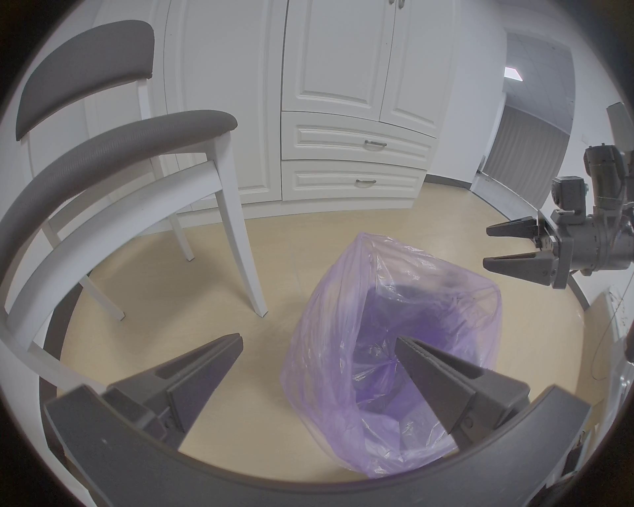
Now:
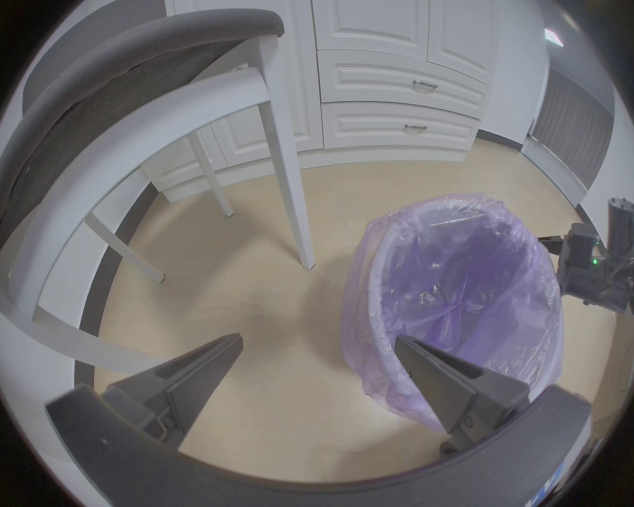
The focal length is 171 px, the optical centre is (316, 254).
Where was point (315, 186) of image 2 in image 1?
[271, 236]
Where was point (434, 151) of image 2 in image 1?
[383, 201]
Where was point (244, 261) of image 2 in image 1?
[202, 307]
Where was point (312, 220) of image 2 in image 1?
[266, 270]
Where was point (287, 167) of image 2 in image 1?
[237, 238]
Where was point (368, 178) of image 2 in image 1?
[321, 228]
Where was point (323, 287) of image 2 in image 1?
[274, 333]
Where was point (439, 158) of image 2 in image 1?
[388, 206]
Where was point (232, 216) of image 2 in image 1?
[192, 260]
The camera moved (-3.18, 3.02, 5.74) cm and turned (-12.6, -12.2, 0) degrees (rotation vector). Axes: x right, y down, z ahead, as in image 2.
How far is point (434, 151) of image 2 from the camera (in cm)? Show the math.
In image 1: (383, 201)
Lens distortion: too large to triangulate
Depth ~ 65.1 cm
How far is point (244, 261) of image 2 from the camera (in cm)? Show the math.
In image 1: (202, 307)
Lens distortion: too large to triangulate
Depth ~ 45.2 cm
